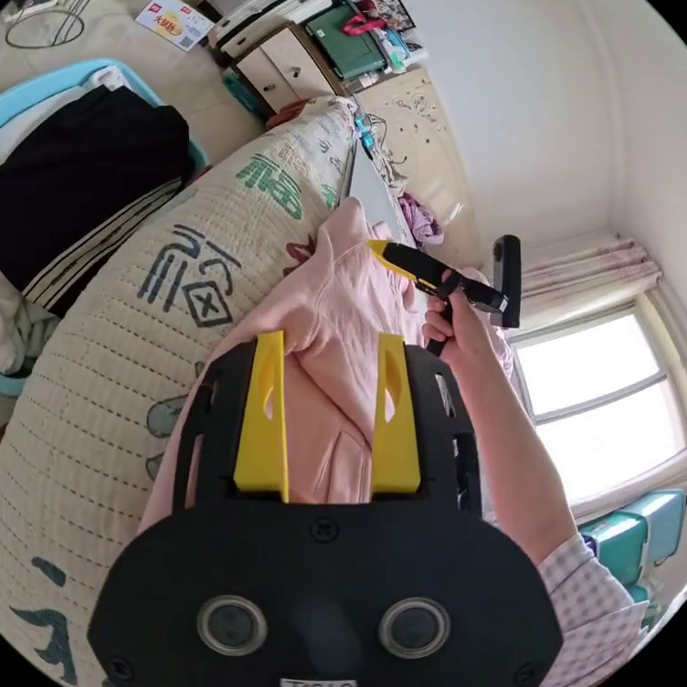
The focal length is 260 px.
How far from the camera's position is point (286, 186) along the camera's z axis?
0.31 metres

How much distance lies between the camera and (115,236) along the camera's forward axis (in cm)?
27.4

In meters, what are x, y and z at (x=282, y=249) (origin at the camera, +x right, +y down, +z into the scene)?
(-0.064, -0.099, 0.256)

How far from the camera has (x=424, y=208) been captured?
2.06 meters

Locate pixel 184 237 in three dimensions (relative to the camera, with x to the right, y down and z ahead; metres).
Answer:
(-0.122, -0.081, 0.163)

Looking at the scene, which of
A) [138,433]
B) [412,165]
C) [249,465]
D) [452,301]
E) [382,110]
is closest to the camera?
[249,465]

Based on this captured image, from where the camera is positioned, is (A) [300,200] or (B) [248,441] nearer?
(B) [248,441]

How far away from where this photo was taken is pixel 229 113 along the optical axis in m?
0.96

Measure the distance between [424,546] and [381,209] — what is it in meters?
1.05

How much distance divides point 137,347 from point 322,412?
0.14 meters

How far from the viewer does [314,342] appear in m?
0.21

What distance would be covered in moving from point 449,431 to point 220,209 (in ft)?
0.80

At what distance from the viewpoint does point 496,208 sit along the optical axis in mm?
2144

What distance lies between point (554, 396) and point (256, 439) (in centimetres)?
275.1

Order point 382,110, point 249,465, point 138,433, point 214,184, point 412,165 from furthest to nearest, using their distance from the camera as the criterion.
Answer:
point 412,165
point 382,110
point 214,184
point 138,433
point 249,465

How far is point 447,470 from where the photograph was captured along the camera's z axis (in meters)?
0.07

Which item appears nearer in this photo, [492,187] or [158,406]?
[158,406]

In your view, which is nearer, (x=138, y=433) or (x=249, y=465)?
(x=249, y=465)

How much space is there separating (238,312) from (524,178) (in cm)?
290.0

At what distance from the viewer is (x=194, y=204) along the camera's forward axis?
0.604 ft

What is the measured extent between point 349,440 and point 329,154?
0.69m

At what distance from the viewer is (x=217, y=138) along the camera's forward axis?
2.855 feet

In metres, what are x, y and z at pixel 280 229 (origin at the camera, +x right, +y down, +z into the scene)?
(-0.070, -0.126, 0.261)
